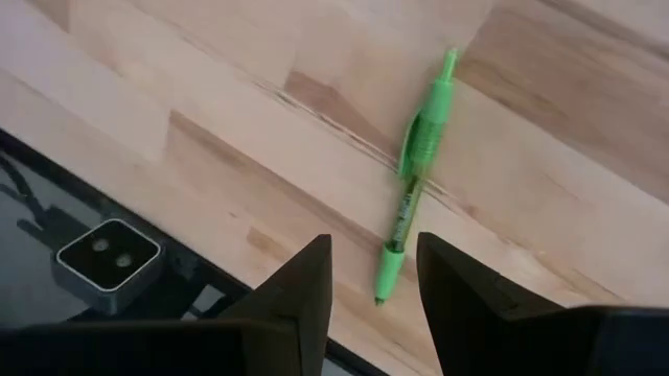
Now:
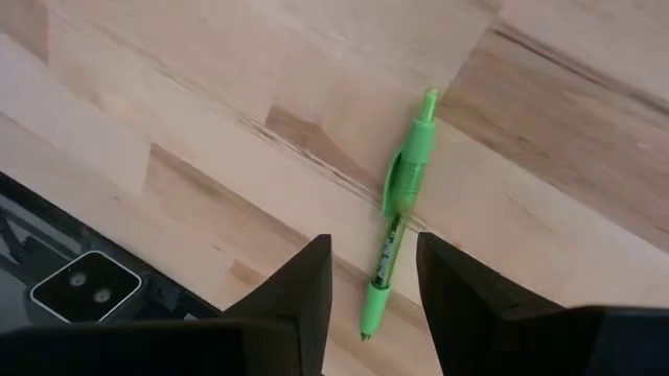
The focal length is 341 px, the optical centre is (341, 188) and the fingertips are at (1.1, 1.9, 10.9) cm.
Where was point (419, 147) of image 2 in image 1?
[439, 107]
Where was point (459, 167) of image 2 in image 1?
[476, 127]
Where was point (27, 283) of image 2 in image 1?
[52, 247]
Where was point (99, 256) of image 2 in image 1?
[119, 224]
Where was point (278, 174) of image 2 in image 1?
[295, 139]
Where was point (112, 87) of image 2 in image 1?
[132, 54]
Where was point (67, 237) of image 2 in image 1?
[87, 206]
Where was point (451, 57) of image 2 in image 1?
[470, 16]
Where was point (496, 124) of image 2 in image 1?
[513, 83]
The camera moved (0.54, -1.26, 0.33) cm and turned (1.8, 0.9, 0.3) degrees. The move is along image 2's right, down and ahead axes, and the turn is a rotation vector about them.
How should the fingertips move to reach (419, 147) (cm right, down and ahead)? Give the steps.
Match in image 1: (439, 107)
Lens distortion: small
Without the rotation = (439, 107) rotated by (-1.8, -0.9, -0.3) degrees = (432, 118)
Disparity in y = 118 − 147 = -29 px
Pixels from centre = 118 − 188 = -70 px
Depth = (focal length × move down − pixels from centre × move ahead) / disparity = (341 × (-1.26) − (-70) × 0.33) / (-29) = (-429.66 − (-23.1)) / (-29) = -406.56 / (-29) = 14.0 cm
Right of the camera = (x − centre x) × depth / focal length = (419 − 341) × 14.0 / 341 = 3.2 cm
Down from the camera = (y − centre y) × depth / focal length = (147 − 188) × 14.0 / 341 = -1.7 cm
From the fingertips = (right, down, depth) − fingertips = (3.2, -1.7, 14.0) − (1.1, 1.9, 10.9) = (2.1, -3.6, 3.1) cm
Between the fingers? no
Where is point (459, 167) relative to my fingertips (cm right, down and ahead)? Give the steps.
Match in image 1: (476, 127)
Lens distortion: small
Without the rotation = (476, 127) rotated by (-1.8, -0.9, -0.3) degrees = (469, 138)
Disparity in y = 138 − 167 = -29 px
Pixels from centre = 138 − 188 = -50 px
Depth = (focal length × move down − pixels from centre × move ahead) / disparity = (341 × (-1.26) − (-50) × 0.33) / (-29) = (-429.66 − (-16.5)) / (-29) = -413.16 / (-29) = 14.2 cm
Right of the camera = (x − centre x) × depth / focal length = (459 − 341) × 14.2 / 341 = 4.9 cm
Down from the camera = (y − centre y) × depth / focal length = (167 − 188) × 14.2 / 341 = -0.9 cm
From the fingertips = (right, down, depth) − fingertips = (4.9, -0.9, 14.2) − (1.1, 1.9, 10.9) = (3.8, -2.8, 3.3) cm
Between the fingers? no
